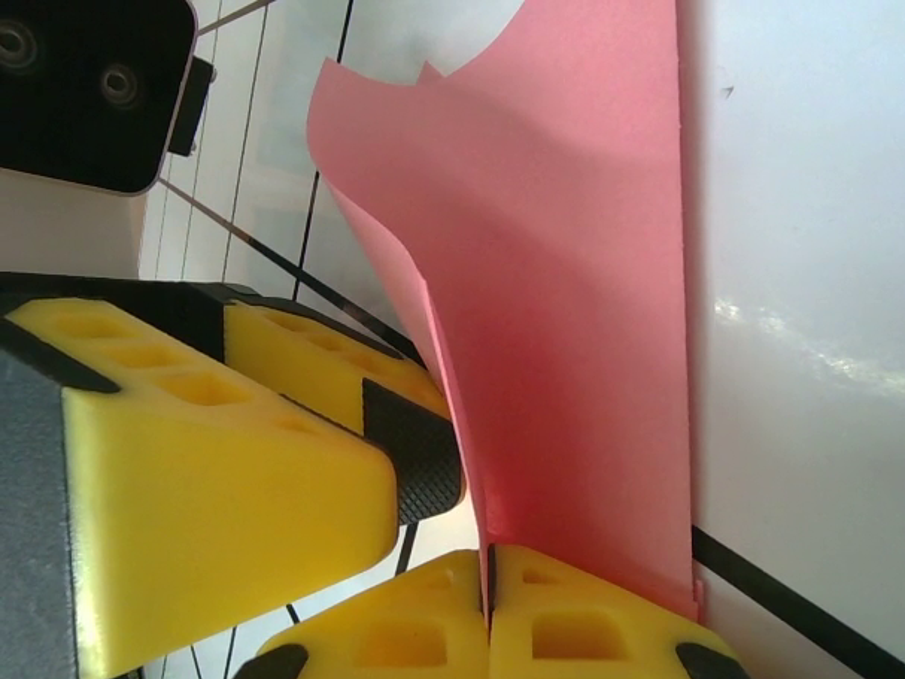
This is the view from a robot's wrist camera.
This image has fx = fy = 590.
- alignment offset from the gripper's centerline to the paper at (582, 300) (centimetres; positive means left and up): [-1.5, 3.9]
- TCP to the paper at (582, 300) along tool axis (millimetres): 22
